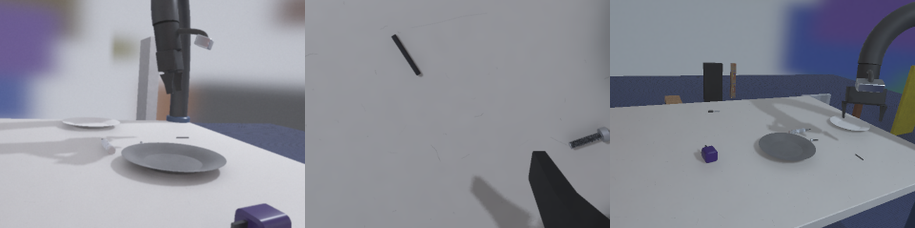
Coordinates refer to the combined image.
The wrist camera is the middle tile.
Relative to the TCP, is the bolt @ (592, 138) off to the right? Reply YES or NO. YES
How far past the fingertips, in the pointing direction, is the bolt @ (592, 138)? 0.097m
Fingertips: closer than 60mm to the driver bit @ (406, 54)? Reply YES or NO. NO
